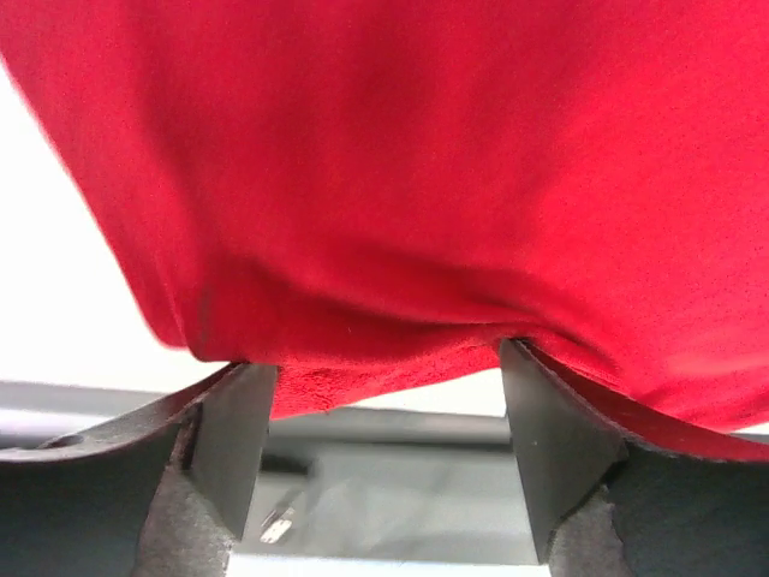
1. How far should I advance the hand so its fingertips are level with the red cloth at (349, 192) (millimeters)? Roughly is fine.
7
